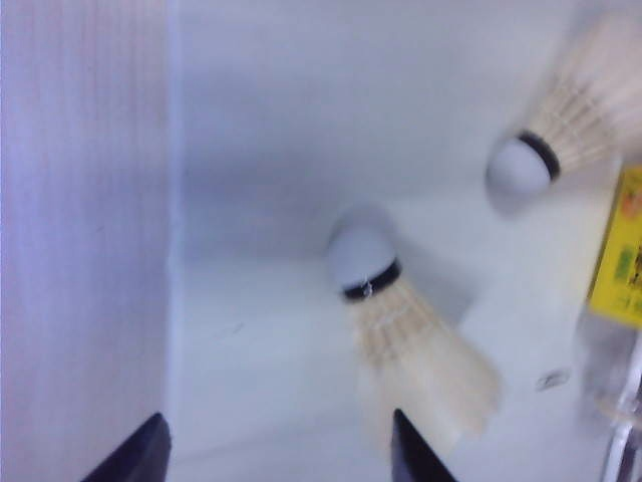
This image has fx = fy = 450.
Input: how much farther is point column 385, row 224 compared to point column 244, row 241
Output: 27 mm.
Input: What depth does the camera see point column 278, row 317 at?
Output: 190 mm.
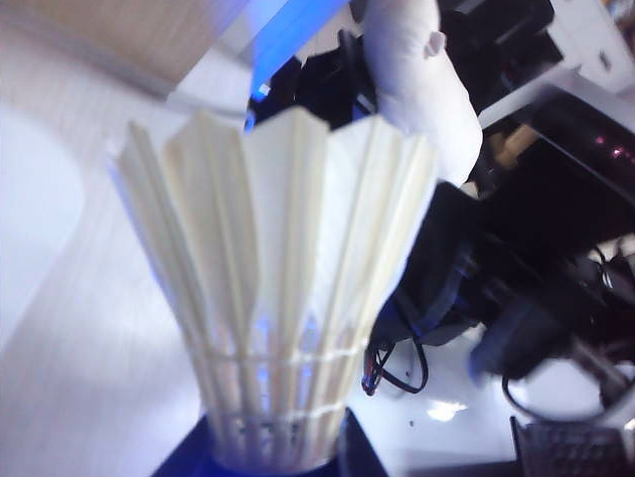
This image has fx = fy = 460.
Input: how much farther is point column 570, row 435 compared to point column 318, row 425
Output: 536 mm.
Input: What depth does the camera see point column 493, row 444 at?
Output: 557 mm.
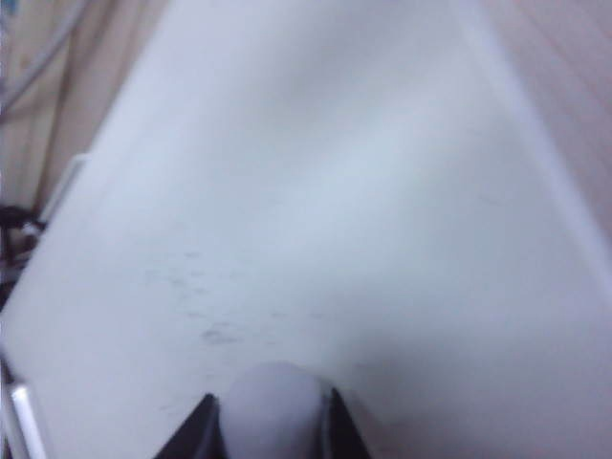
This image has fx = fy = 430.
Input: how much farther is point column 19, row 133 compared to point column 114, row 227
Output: 137 mm.
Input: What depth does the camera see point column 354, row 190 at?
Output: 108 mm.
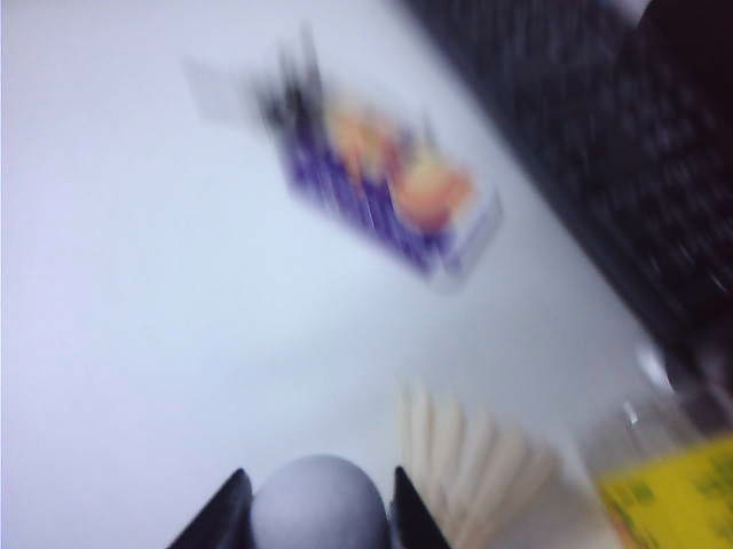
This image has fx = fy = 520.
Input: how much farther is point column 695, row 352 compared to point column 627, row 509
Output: 47 mm.
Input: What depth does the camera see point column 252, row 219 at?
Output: 268 mm.
